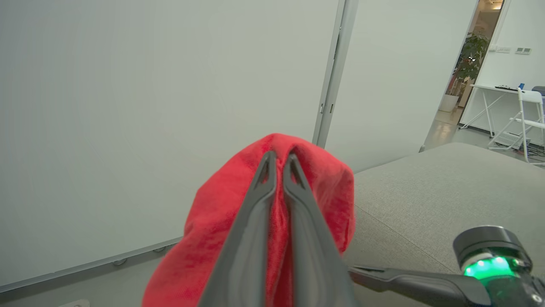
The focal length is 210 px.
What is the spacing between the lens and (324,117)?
0.799 metres

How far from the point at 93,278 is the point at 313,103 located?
0.851 m

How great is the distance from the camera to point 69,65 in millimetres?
363

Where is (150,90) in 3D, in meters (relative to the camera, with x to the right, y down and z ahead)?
(-0.273, -0.123, 0.453)

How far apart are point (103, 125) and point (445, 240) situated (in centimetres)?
73.1

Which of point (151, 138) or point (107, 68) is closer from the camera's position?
point (107, 68)

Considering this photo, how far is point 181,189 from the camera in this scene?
587 millimetres

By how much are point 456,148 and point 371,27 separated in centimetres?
65.0

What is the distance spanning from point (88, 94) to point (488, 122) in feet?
15.933

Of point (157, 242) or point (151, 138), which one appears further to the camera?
point (157, 242)

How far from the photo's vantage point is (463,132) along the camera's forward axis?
11.490 feet

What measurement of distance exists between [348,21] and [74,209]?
3.049 feet

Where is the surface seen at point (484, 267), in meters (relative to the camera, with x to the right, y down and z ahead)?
(0.137, 0.079, 0.128)

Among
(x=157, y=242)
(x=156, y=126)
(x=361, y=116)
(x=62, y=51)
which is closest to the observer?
(x=62, y=51)

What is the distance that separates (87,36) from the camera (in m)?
0.360

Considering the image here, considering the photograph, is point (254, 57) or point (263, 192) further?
point (254, 57)

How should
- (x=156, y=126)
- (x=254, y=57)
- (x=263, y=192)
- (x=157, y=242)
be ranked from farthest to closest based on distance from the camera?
(x=157, y=242) > (x=254, y=57) > (x=156, y=126) > (x=263, y=192)

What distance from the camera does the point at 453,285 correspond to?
0.114 metres

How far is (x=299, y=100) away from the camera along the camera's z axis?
696 mm

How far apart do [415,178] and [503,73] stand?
414.4 cm

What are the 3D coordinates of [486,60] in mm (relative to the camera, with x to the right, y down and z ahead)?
(3422, -1383, 3221)

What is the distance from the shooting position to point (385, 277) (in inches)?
4.96

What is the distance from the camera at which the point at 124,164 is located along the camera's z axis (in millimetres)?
482
